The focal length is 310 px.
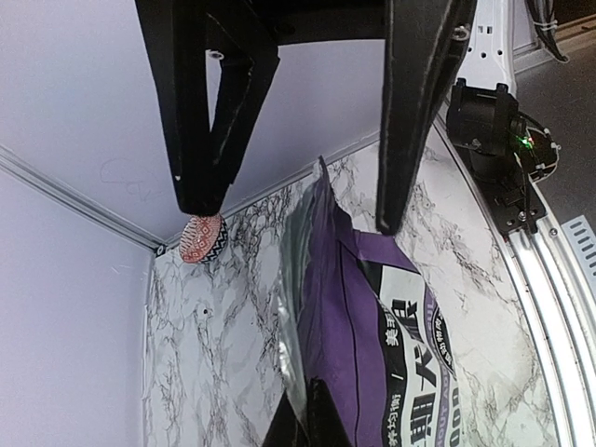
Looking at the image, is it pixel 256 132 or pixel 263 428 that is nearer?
pixel 263 428

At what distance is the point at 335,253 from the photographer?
116mm

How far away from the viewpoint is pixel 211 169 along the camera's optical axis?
0.090 m

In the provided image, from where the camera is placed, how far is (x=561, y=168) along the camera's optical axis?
0.323 meters

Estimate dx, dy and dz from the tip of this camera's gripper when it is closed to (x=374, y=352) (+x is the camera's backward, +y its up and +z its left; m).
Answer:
(-0.028, 0.003, -0.028)

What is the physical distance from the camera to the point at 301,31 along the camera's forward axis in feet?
0.343

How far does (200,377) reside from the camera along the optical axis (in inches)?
19.66

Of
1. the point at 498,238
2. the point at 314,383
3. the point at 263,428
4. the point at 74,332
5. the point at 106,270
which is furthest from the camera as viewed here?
the point at 106,270

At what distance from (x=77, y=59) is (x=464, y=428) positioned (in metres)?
0.745

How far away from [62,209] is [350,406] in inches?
29.96

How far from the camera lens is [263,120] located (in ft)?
1.754

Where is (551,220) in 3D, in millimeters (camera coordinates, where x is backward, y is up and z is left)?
(-310, 12, -311)

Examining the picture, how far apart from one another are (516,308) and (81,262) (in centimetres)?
80.5

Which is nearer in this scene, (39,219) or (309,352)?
(309,352)

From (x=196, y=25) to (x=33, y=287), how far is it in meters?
0.672

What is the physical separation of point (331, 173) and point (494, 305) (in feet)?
1.111

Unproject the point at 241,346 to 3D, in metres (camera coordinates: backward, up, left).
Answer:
(-0.482, -0.190, 0.102)

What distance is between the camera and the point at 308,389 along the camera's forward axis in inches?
3.22

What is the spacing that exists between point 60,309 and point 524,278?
79.9cm

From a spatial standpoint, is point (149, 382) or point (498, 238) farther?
point (149, 382)

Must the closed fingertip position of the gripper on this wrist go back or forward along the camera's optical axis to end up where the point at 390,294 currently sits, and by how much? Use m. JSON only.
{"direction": "forward", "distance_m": 0.055}

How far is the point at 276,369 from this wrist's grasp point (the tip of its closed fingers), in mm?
374

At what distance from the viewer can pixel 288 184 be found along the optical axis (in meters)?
0.585

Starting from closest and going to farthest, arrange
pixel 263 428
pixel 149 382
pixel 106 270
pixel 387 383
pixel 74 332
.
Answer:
pixel 387 383, pixel 263 428, pixel 74 332, pixel 149 382, pixel 106 270

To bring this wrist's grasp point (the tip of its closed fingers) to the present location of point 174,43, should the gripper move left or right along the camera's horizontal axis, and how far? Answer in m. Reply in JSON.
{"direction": "left", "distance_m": 0.035}

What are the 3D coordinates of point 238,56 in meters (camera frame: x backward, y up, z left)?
(-0.097, 0.061, 0.023)

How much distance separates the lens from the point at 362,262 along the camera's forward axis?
5.42 inches
